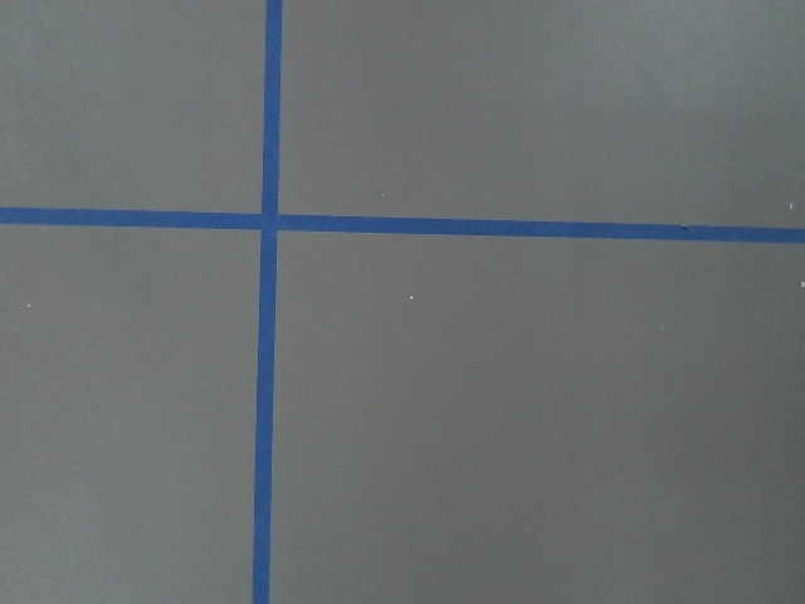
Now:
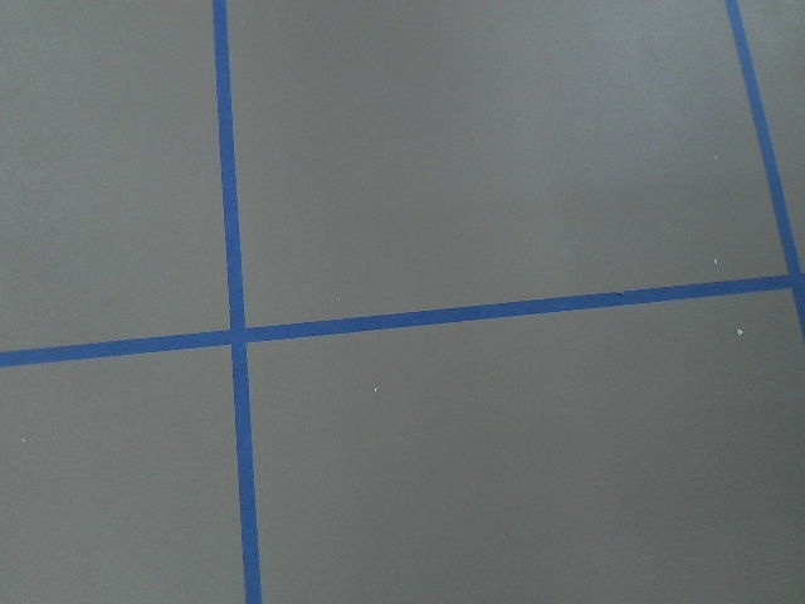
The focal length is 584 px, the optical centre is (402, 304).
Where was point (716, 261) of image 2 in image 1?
[790, 205]
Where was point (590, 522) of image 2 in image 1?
[617, 460]
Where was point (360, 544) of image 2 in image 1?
[378, 454]
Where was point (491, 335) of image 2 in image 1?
[541, 254]
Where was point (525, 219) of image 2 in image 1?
[594, 133]
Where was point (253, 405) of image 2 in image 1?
[279, 298]
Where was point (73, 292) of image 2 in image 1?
[91, 151]
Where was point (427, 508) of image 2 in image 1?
[451, 427]
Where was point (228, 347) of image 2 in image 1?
[257, 233]
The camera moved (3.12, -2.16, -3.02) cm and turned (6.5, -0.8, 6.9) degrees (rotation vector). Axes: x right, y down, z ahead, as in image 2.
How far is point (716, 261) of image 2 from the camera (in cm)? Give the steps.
Same point in image 1: (790, 205)
Lens distortion: small
Without the rotation = (790, 205) rotated by (-6.5, 0.8, -6.9) degrees = (784, 226)
Parallax in x = 784 - 716 = 68 px
Pixels from centre = 784 - 402 = 382 px
Depth = (focal length * move right - pixels from centre * move ahead) / parallax = (584 * 3.12 - 382 * (-3.02)) / 68 = (1822.08 - (-1153.64)) / 68 = 2975.72 / 68 = 43.8 cm
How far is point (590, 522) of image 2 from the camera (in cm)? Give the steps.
Same point in image 1: (617, 460)
Lens distortion: small
Without the rotation = (617, 460) rotated by (-6.5, 0.8, -6.9) degrees = (656, 505)
Parallax in x = 656 - 590 = 66 px
Pixels from centre = 656 - 402 = 254 px
Depth = (focal length * move right - pixels from centre * move ahead) / parallax = (584 * 3.12 - 254 * (-3.02)) / 66 = (1822.08 - (-767.08)) / 66 = 2589.16 / 66 = 39.2 cm
